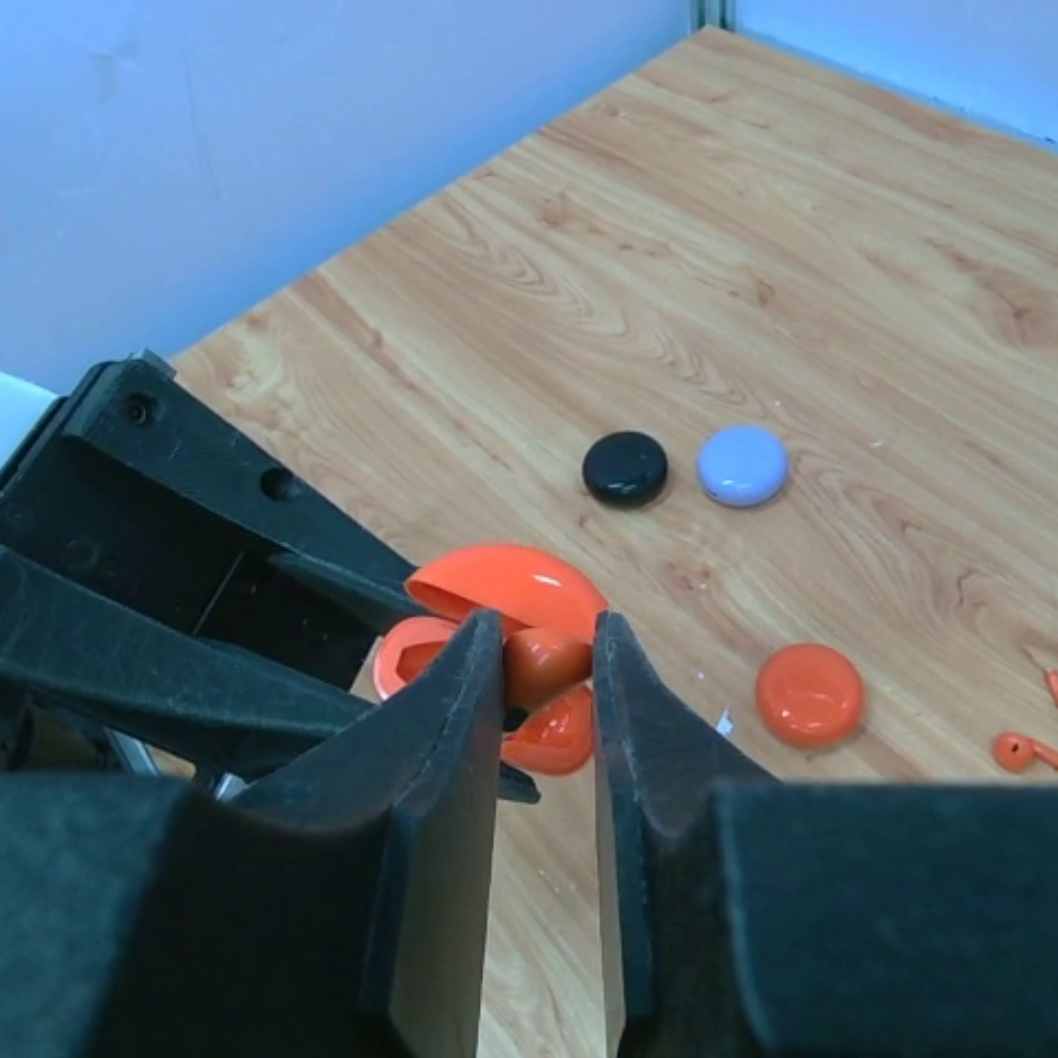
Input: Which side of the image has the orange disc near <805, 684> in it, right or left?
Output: right
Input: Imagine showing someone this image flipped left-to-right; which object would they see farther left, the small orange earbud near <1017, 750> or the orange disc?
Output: the small orange earbud
